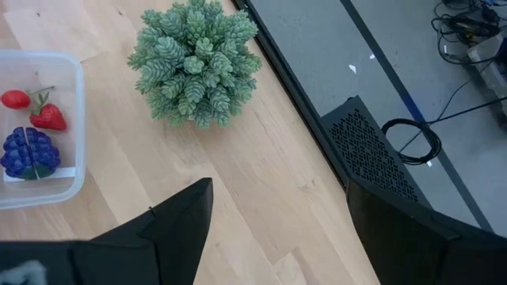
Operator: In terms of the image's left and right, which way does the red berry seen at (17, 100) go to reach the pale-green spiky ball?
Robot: right
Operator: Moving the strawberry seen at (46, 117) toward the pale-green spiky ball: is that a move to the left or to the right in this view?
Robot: right
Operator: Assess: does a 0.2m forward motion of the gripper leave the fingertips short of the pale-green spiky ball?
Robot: no
